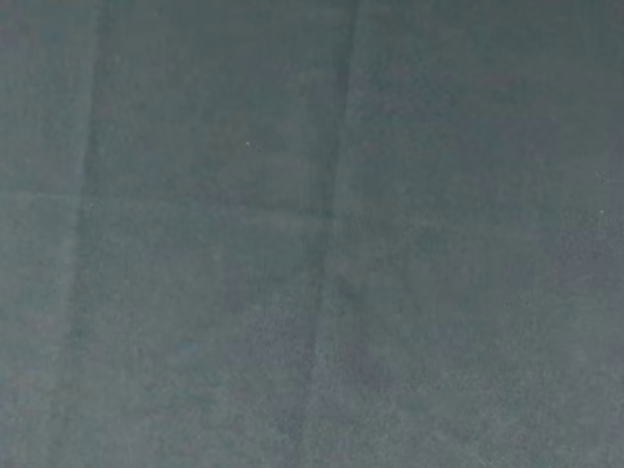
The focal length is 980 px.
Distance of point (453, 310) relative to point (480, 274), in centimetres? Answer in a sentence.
Measured point to point, point (480, 274) and point (453, 310) are 2.1 centimetres apart.
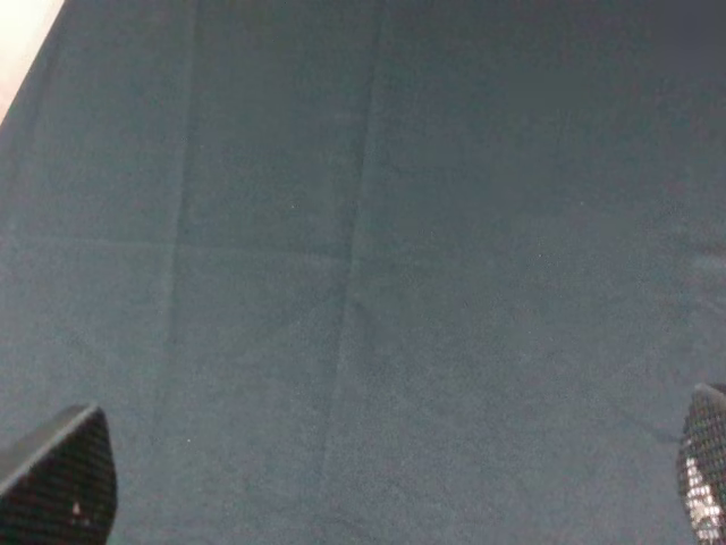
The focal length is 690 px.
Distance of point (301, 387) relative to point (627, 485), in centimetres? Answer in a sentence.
Measured point to point, point (627, 485) and point (301, 387) are 17.2 centimetres apart.
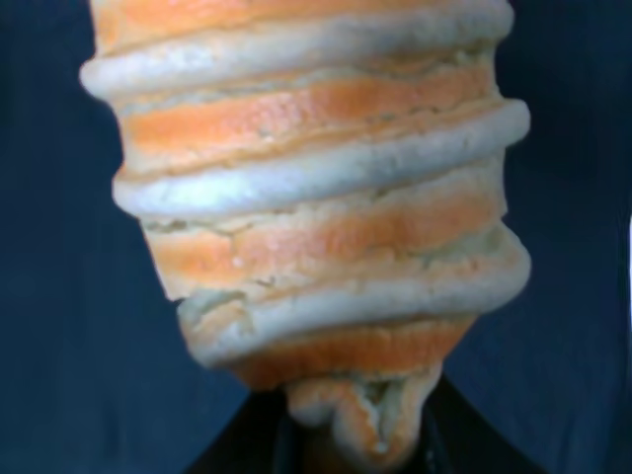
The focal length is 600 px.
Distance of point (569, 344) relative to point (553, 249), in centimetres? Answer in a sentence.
Measured point to point, point (553, 249) and point (569, 344) are 5.1 centimetres apart.
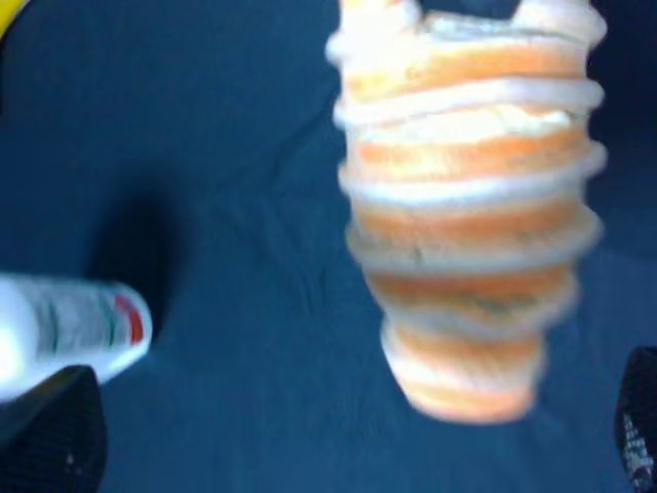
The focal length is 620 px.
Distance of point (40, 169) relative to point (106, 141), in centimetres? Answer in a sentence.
Measured point to point, point (106, 141) and point (40, 169) are 4.9 centimetres apart.
